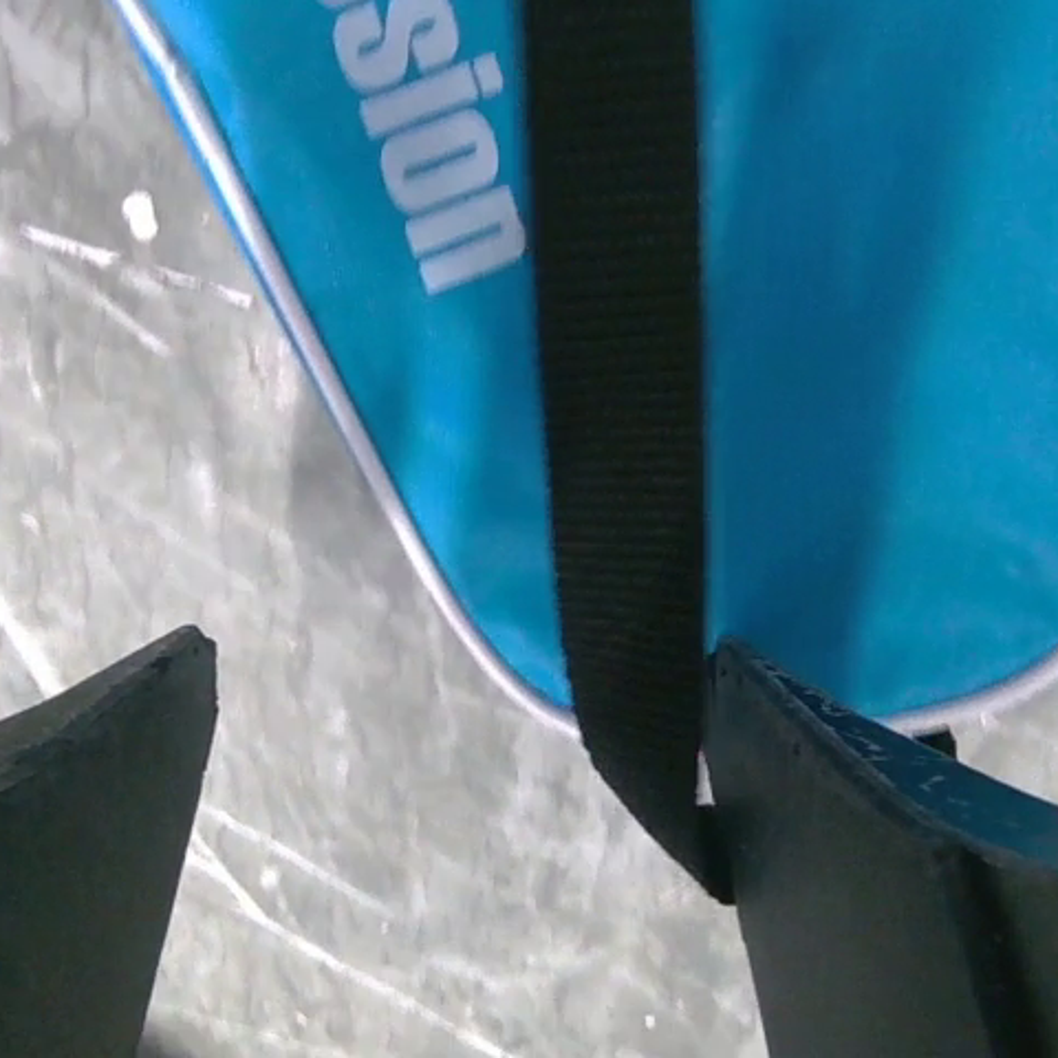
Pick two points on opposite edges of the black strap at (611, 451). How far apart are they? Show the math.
Physical size ≈ 2.1 cm
Edges: (548, 454), (702, 447)
Apparent size = √((702 - 548)² + (454 - 447)²) = 154 px
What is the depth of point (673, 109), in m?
0.11
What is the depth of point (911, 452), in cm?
12.2
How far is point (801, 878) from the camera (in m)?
0.10
